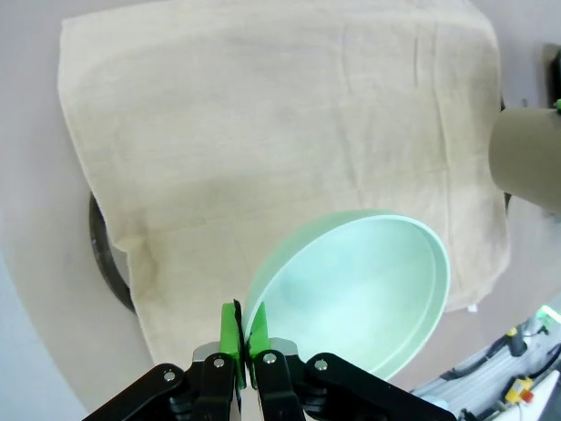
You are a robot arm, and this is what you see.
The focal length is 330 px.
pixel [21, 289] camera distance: 232 millimeters
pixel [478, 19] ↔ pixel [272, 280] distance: 346 millimeters
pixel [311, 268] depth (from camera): 153 millimeters
